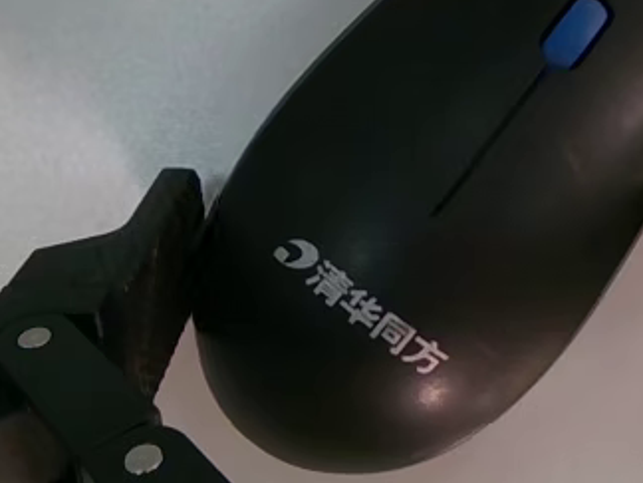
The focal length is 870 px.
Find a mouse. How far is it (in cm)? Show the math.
Pixel: (457, 165)
Opposite edges: (303, 77), (588, 315)
Apparent size = √((588 - 303)² + (315 - 77)²) = 371 px
Actual size ≈ 5.9 cm
Depth = focal length · actual size / apparent size = 870 · 5.9 / 371 = 13.8 cm
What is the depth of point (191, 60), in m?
0.156
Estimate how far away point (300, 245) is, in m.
0.131
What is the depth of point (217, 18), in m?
0.157
